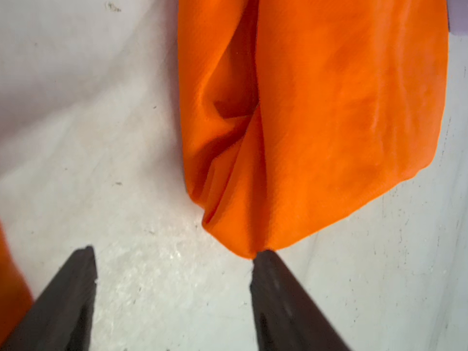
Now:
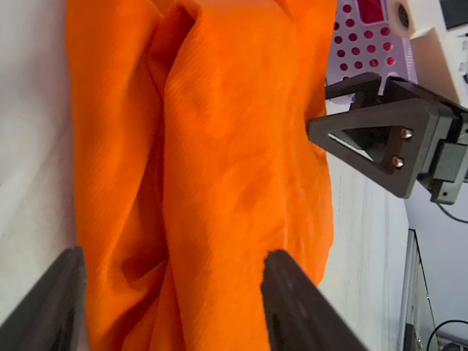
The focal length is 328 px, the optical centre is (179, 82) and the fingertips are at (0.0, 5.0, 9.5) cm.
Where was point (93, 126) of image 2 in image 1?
out of view
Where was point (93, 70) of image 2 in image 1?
out of view
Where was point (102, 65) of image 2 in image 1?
out of view
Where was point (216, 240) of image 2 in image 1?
[302, 83]
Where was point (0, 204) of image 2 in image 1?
[120, 26]
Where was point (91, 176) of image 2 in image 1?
[193, 10]
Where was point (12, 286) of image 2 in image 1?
[127, 93]
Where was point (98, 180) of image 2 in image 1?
[198, 14]
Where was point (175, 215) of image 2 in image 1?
[265, 56]
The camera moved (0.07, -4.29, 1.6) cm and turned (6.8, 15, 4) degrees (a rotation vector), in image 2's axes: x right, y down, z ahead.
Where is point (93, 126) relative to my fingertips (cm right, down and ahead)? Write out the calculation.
Same point in image 1: out of view, so can't triangulate
Depth ≈ 12.5 cm
Right of the camera = (x - centre x) × depth / focal length = (93 - 179) × 12.5 / 328 = -3.3 cm
Down from the camera = (y - centre y) × depth / focal length = (126 - 82) × 12.5 / 328 = 1.7 cm
From the fingertips = (right, down, depth) - fingertips = (-3.3, 1.7, 12.5) - (0.0, 5.0, 9.5) = (-3.3, -3.3, 3.0) cm
Between the fingers? no
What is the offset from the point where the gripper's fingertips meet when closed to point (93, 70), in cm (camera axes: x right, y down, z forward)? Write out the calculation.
Same point in image 1: out of view, so can't triangulate
Depth ≈ 12.7 cm
Right of the camera = (x - centre x) × depth / focal length = (93 - 179) × 12.7 / 328 = -3.3 cm
Down from the camera = (y - centre y) × depth / focal length = (70 - 82) × 12.7 / 328 = -0.5 cm
From the fingertips = (right, down, depth) - fingertips = (-3.3, -0.5, 12.7) - (0.0, 5.0, 9.5) = (-3.3, -5.5, 3.2) cm
Between the fingers? no
